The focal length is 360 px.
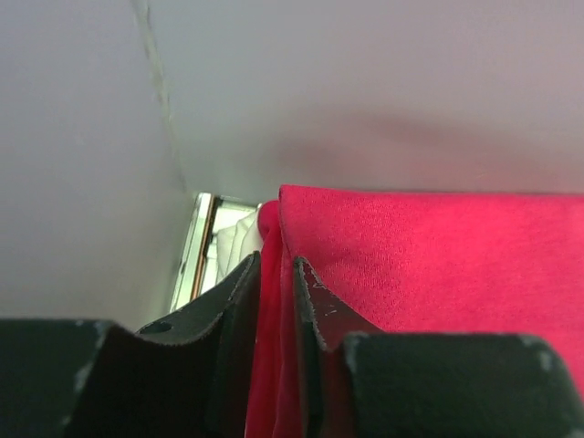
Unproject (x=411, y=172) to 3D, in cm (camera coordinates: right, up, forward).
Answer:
(7.1, 2.9, 21.0)

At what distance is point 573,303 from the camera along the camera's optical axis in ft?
0.55

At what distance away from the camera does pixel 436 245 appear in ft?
0.56

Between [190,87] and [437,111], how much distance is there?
11.7 cm

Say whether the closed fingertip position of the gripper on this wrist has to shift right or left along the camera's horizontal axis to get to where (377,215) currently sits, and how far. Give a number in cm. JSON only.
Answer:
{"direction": "right", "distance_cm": 4.8}

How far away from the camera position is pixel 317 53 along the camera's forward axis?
14.2 cm

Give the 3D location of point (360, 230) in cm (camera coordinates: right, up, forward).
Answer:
(3.3, -0.4, 16.9)

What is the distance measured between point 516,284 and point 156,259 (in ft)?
0.63

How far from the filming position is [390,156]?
198 mm

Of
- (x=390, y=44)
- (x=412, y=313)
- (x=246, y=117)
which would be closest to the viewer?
(x=390, y=44)

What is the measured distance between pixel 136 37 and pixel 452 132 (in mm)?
147

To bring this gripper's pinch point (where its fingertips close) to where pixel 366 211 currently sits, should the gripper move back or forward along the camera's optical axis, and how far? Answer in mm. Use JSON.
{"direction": "forward", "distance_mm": 24}

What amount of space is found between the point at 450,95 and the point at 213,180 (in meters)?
0.16

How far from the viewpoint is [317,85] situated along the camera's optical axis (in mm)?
158

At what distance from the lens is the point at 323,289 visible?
0.343ft

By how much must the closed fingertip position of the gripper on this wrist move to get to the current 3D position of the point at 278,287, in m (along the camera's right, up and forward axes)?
(0.000, -0.013, 0.016)

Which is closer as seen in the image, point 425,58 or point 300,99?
point 425,58

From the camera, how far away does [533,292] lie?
6.61 inches

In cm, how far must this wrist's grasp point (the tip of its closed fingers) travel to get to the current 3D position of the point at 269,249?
2.8

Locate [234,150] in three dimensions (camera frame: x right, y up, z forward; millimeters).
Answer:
(-34, 43, 214)

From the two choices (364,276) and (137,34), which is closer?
(137,34)

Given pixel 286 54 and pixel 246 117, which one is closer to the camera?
pixel 286 54

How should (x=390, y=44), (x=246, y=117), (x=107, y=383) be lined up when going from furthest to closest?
(x=246, y=117) → (x=390, y=44) → (x=107, y=383)

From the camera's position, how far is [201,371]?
53 mm

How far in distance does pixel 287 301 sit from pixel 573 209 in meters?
0.16

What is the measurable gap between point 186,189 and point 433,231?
0.16 metres

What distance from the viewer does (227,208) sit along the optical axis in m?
0.27
